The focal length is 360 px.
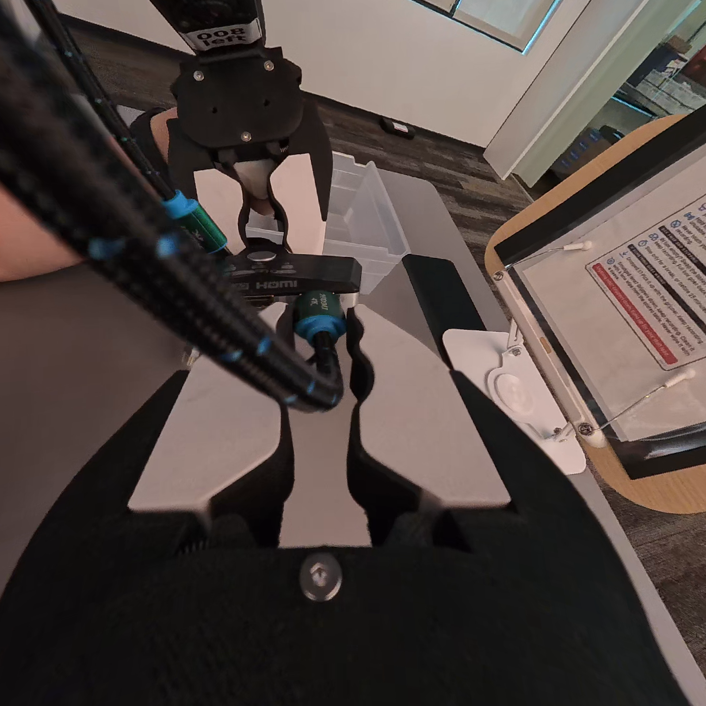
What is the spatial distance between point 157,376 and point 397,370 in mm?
335

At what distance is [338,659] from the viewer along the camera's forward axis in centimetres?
4.5

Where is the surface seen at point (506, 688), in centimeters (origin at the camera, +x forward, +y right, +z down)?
(4.5, 1.7, 3.8)

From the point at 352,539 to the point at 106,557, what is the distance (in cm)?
33.3

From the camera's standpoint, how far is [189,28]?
15.1 centimetres

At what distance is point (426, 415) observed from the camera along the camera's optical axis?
84 mm

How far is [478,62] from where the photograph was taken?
2653 mm

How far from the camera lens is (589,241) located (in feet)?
1.284

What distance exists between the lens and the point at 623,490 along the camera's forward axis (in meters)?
0.342

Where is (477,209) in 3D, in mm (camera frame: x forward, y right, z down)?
(2609, 900, -1066)

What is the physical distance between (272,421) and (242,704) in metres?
0.045

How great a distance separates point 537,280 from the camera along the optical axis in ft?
1.389

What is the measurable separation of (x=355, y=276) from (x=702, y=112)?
0.422 metres

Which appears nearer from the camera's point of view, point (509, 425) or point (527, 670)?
point (527, 670)

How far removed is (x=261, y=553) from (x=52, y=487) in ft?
1.074

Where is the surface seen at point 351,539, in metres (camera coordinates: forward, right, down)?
(0.353, -0.003, 0.175)

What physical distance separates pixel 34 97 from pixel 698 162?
49.1 centimetres

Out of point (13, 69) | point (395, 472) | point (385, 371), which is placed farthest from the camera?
point (385, 371)

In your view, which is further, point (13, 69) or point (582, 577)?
point (582, 577)

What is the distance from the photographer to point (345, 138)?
8.015 ft

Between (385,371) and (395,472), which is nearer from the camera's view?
(395,472)

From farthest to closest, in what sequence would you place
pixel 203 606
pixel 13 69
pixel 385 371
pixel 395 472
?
pixel 385 371 → pixel 395 472 → pixel 203 606 → pixel 13 69

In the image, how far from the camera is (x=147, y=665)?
0.142 feet
